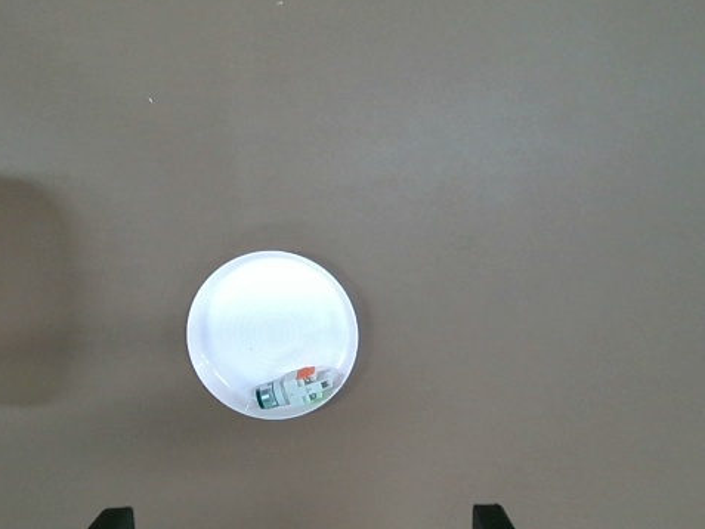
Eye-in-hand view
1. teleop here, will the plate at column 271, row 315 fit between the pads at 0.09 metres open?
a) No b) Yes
a
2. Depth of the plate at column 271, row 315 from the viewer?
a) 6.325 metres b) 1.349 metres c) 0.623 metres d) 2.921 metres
c
